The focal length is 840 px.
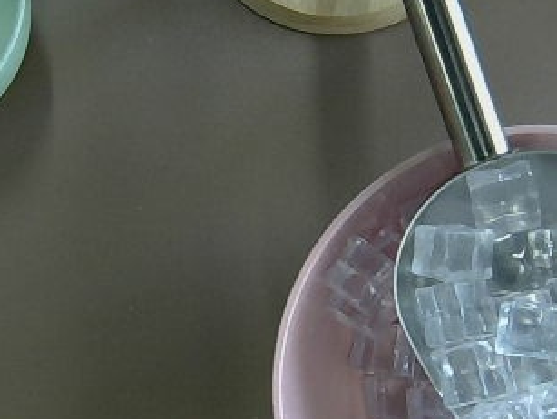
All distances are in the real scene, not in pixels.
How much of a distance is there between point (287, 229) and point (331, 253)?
0.091 metres

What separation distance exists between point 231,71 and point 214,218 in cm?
7.7

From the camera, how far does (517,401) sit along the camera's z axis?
1.045 feet

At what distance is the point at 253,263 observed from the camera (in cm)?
42.1

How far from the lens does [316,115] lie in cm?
43.5

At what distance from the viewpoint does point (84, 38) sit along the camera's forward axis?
0.446 m

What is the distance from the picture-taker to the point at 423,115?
0.433m

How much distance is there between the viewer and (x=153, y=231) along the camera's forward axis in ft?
1.397

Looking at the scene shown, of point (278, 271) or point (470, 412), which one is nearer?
point (470, 412)

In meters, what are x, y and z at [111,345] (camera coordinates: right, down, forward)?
(-0.084, 0.068, 0.416)

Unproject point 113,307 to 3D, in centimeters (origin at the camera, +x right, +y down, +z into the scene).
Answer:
(-8.4, 4.9, 41.9)

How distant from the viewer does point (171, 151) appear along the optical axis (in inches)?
17.06

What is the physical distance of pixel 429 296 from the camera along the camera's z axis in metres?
0.327

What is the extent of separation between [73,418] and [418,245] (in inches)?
7.81

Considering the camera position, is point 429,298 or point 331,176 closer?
point 429,298

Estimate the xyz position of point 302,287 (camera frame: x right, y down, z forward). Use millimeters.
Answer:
(9, 30, 319)

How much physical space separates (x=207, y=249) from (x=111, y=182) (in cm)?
6.1

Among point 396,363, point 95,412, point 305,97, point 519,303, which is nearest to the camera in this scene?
point 519,303

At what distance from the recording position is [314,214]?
0.425 metres

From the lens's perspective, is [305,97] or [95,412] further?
[305,97]

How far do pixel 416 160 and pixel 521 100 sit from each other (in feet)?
0.433

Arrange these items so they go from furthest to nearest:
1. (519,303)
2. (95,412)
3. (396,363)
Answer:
(95,412) > (396,363) > (519,303)

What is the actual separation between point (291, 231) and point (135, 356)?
0.101 m
